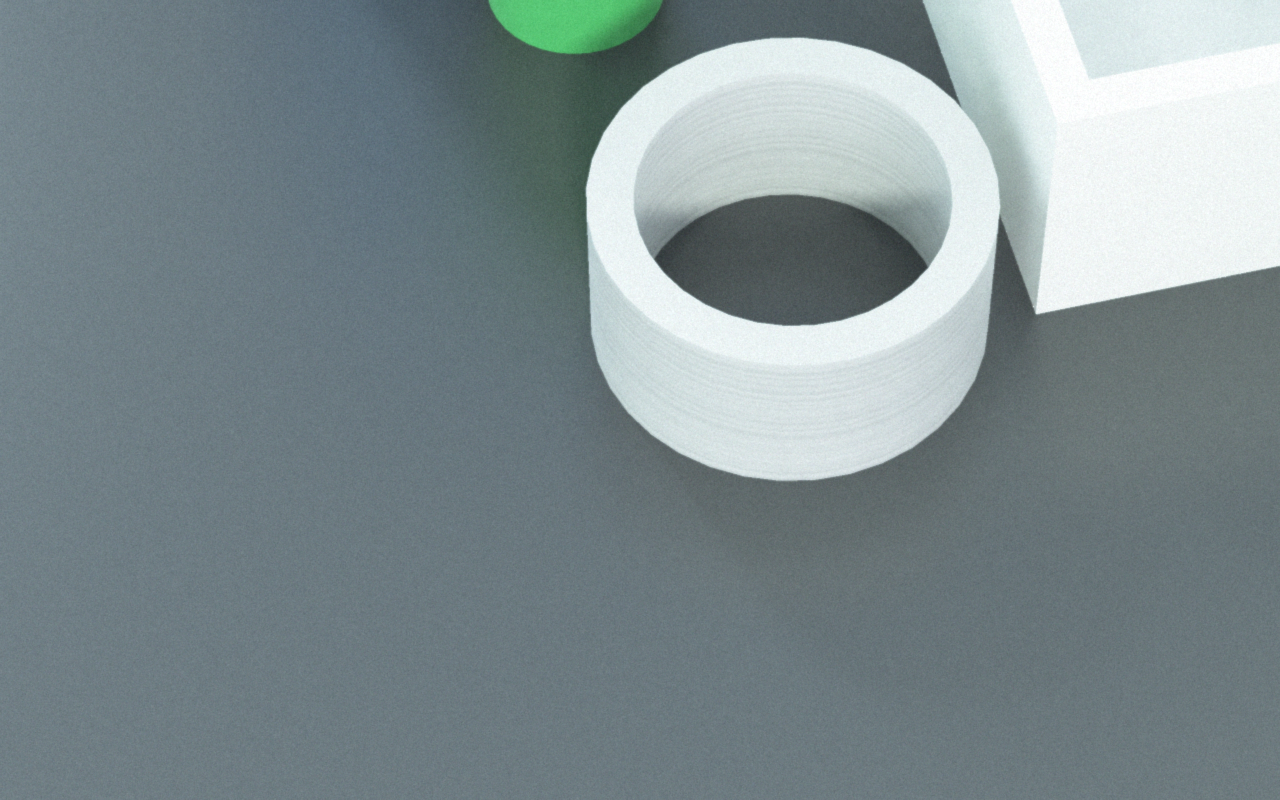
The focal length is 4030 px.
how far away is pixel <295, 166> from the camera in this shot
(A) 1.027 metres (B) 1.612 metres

A

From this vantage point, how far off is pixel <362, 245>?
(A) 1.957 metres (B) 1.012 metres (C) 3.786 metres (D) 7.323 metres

B

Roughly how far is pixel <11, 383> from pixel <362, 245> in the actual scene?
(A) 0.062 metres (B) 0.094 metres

B

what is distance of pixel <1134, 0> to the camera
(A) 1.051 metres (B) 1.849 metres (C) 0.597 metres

A

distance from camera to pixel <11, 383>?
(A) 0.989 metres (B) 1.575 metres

A

